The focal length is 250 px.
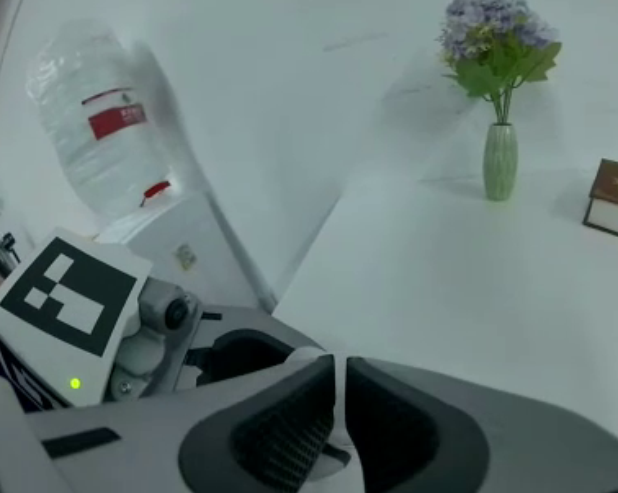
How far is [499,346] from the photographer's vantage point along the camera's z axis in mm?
170

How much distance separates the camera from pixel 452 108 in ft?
1.284

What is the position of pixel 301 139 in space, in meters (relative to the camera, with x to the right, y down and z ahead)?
(-0.020, -0.248, 0.545)

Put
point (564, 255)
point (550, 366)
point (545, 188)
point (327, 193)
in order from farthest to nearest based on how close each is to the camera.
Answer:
1. point (327, 193)
2. point (545, 188)
3. point (564, 255)
4. point (550, 366)

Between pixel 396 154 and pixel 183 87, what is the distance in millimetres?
577

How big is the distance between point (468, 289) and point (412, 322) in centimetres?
7.7

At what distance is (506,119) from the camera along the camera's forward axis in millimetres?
280

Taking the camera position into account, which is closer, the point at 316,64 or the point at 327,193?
the point at 316,64

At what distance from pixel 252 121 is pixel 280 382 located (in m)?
0.604

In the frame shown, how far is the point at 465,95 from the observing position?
368mm

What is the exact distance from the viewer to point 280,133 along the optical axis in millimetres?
552

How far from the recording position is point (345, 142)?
0.514 metres

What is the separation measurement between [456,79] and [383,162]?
259 mm

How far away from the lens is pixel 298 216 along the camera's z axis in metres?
0.681

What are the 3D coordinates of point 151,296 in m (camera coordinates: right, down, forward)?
(-0.089, 0.028, 0.129)

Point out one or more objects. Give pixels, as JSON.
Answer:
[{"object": "thin white lid", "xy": [339, 389]}]

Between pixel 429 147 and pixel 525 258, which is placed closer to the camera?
pixel 525 258

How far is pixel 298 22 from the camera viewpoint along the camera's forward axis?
39.1 cm
